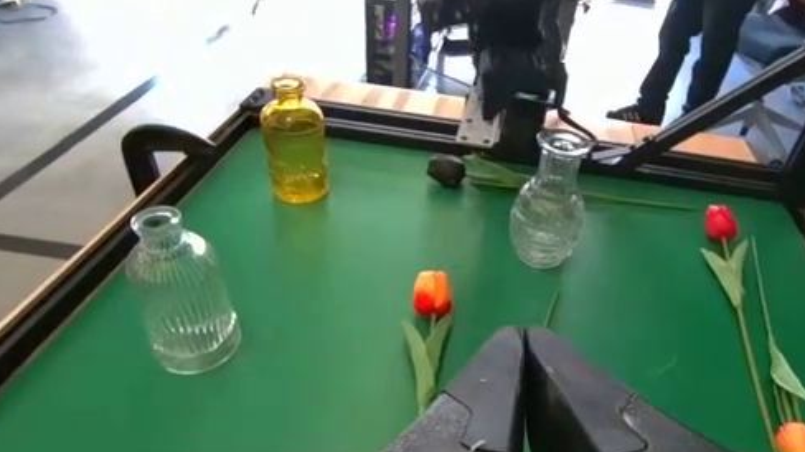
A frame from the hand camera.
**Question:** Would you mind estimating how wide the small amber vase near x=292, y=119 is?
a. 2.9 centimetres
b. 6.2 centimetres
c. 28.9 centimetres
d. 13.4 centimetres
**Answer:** b

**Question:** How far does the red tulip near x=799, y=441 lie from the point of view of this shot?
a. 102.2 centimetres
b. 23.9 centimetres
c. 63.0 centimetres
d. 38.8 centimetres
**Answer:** d

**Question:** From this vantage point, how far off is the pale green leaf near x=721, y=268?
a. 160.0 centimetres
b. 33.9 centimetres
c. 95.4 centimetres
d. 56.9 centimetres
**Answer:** d

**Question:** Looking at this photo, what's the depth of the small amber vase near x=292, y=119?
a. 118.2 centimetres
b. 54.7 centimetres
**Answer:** b

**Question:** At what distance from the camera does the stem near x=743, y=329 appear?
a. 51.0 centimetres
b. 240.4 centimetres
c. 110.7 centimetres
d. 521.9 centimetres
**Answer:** a

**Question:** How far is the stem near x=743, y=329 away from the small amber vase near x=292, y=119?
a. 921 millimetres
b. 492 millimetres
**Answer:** b

